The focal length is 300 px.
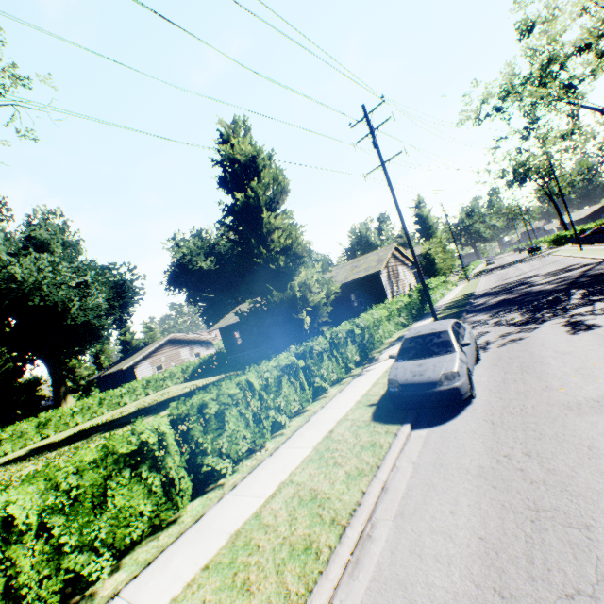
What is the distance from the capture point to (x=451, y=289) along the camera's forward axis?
39469 millimetres

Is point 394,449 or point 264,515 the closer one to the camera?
point 264,515

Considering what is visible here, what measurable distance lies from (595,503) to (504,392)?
3736 millimetres

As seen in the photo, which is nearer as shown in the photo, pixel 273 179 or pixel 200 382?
pixel 273 179

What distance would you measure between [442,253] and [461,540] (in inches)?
1402

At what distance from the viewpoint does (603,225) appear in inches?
2128

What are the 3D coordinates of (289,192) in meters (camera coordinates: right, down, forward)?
(-1.06, -9.19, 25.23)

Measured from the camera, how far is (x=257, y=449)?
8414mm

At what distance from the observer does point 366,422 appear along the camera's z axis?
7625 mm

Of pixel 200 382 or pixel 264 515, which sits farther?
pixel 200 382

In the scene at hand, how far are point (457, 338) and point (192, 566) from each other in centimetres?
767

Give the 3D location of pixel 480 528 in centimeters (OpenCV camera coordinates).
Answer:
(223, 282, 376)

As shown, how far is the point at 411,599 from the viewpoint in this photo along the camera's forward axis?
126 inches

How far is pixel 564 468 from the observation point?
4.25 meters

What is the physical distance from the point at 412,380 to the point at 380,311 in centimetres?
1087

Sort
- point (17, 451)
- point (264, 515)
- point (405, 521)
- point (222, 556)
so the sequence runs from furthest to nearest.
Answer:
1. point (17, 451)
2. point (264, 515)
3. point (222, 556)
4. point (405, 521)

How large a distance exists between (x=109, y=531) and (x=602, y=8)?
124ft

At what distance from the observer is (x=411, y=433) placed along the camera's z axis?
661 cm

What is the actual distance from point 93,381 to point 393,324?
53949 millimetres

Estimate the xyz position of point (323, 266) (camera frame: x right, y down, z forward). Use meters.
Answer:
(1.67, -2.79, 23.77)

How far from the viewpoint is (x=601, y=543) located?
10.3 ft

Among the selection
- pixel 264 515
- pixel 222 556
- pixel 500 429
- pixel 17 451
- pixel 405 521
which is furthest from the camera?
pixel 17 451

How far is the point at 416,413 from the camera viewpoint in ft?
24.1
